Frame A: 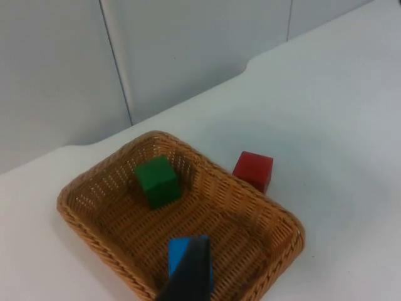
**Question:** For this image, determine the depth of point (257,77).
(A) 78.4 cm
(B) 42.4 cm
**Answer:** (A) 78.4 cm

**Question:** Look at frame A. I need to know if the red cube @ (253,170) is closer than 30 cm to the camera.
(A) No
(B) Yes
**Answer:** (A) No

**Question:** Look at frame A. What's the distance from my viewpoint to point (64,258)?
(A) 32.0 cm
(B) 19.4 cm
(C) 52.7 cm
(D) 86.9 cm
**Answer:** (C) 52.7 cm

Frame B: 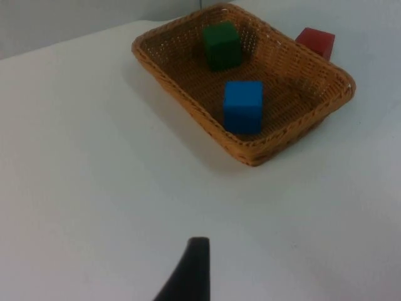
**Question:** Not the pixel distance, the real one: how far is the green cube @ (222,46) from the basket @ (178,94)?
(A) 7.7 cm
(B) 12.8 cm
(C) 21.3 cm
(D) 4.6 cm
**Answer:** (B) 12.8 cm

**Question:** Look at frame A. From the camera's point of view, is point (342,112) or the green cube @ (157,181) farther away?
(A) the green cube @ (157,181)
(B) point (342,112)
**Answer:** (B) point (342,112)

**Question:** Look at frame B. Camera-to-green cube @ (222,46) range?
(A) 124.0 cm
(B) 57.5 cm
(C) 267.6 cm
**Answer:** (B) 57.5 cm

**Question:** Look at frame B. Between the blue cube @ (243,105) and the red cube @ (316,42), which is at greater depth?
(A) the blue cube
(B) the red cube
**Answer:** (B) the red cube

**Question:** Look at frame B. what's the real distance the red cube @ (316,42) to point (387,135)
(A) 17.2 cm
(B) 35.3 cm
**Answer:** (A) 17.2 cm

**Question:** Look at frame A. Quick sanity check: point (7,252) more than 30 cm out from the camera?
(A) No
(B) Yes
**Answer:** (B) Yes

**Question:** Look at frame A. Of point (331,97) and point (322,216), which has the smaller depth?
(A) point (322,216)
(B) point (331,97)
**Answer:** (A) point (322,216)

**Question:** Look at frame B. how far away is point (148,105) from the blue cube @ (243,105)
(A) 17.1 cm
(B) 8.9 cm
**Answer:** (A) 17.1 cm

